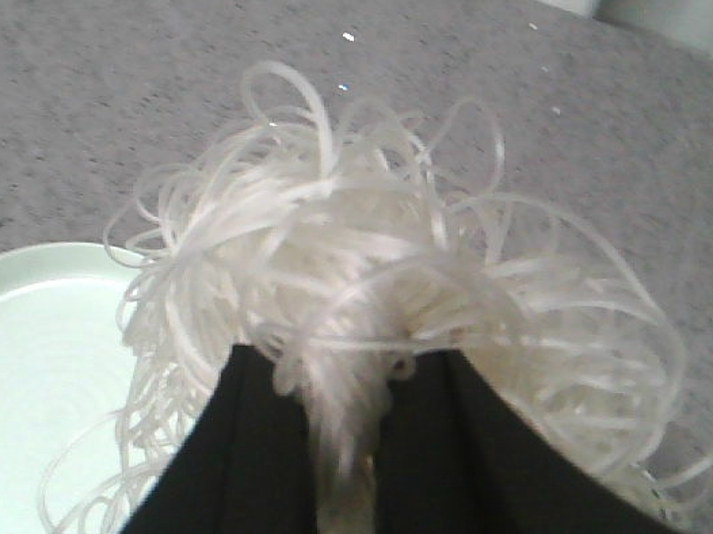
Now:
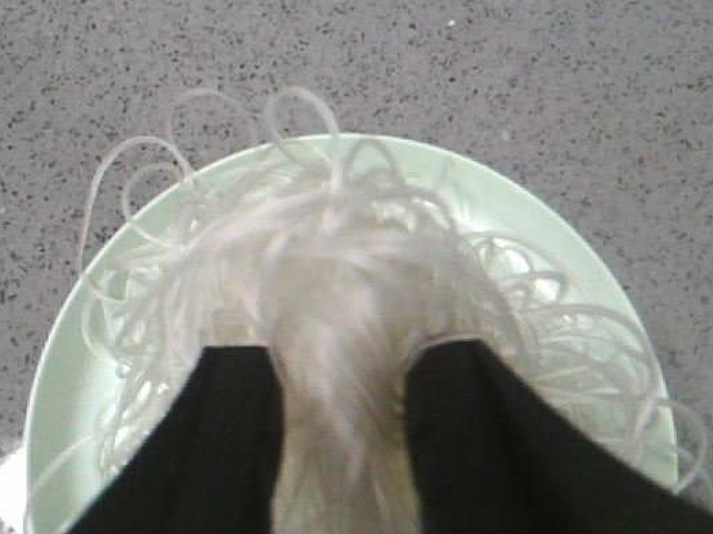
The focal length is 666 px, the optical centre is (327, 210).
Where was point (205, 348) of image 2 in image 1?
on the gripper
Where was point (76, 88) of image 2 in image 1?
out of view
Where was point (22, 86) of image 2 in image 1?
out of view
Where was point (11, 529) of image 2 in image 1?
out of view
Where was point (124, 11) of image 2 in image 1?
out of view
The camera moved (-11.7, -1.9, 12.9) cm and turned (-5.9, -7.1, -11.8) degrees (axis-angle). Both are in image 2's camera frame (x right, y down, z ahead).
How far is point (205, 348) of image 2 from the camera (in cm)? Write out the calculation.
In image 1: it moves with the camera, so can't triangulate
Depth ≈ 10.6 cm
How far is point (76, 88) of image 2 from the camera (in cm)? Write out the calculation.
In image 1: out of view, so can't triangulate
Depth ≈ 26.5 cm
